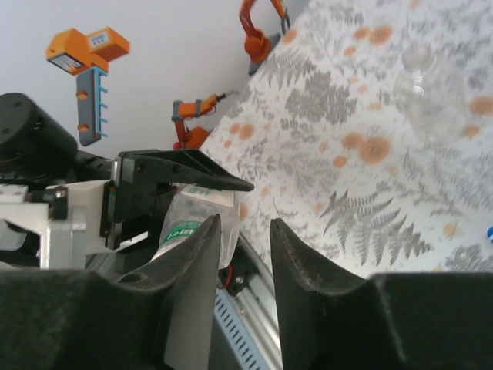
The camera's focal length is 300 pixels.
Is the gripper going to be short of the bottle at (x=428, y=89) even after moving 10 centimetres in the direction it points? yep
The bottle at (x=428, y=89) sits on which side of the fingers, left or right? right
